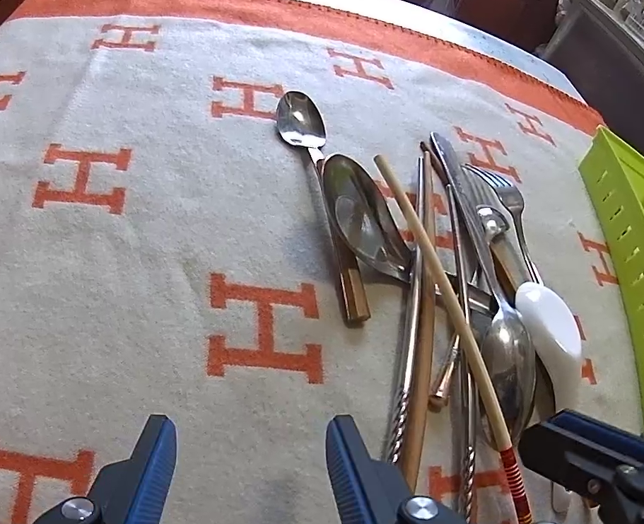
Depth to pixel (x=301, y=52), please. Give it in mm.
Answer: Approximately 300 mm.
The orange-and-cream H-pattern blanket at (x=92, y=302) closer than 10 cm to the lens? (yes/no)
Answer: No
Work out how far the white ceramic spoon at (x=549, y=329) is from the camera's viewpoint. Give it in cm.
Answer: That's 19.3 cm.
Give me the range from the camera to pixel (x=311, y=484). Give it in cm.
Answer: Around 14.1 cm.
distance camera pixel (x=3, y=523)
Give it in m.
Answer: The depth is 0.097 m.
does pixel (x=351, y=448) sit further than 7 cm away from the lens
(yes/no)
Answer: Yes
